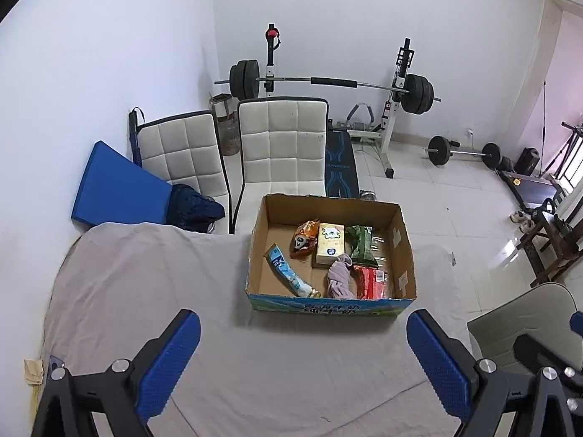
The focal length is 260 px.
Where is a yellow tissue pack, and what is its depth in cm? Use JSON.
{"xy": [330, 242], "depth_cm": 59.6}
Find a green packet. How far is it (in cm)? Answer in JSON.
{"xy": [361, 242], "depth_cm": 59.0}
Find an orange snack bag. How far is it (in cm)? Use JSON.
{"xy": [305, 239], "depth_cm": 59.0}
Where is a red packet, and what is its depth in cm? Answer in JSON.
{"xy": [371, 283], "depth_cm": 54.8}
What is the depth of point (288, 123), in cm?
103.9
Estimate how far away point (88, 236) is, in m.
0.590
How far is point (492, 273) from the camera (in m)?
1.434
